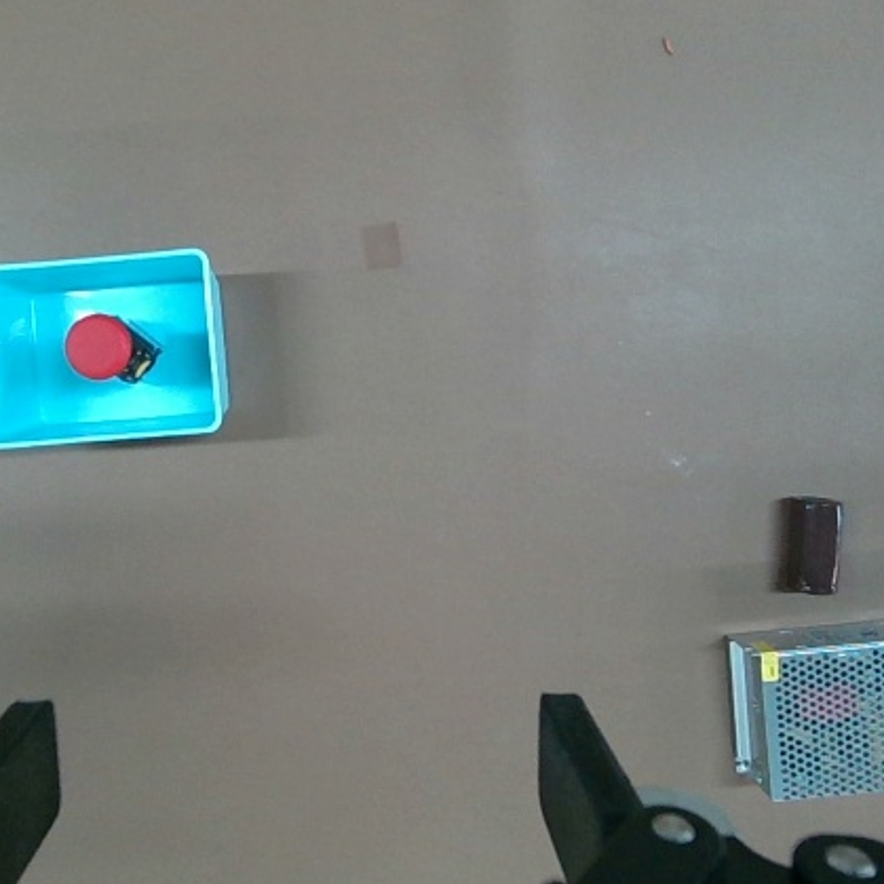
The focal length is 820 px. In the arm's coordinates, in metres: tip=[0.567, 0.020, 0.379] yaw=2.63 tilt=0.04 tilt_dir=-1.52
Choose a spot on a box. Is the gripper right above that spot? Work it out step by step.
Box: pixel (11, 368)
Spot straight below the gripper: (354, 471)
Gap right in the image ≈ -0.214 m
Gap up in the image ≈ 0.073 m
Image right, in the arm's axes = (cos(yaw), sin(yaw)) = (cos(2.63), sin(2.63)) = (-0.872, 0.490)
Image up, in the arm's axes = (-sin(yaw), cos(yaw)) = (-0.490, -0.872)
Move = gap right × image right + gap up × image up = -0.214 × (-0.872, 0.490) + 0.073 × (-0.490, -0.872) = (0.151, -0.169) m
Target = tip + move = (0.567, 0.020) + (0.151, -0.169) = (0.718, -0.149) m
Length of the move = √(0.151² + (-0.169)²) = 0.227 m
Lined up (within 0.02 m)? 0.227 ≥ 0.02, so no
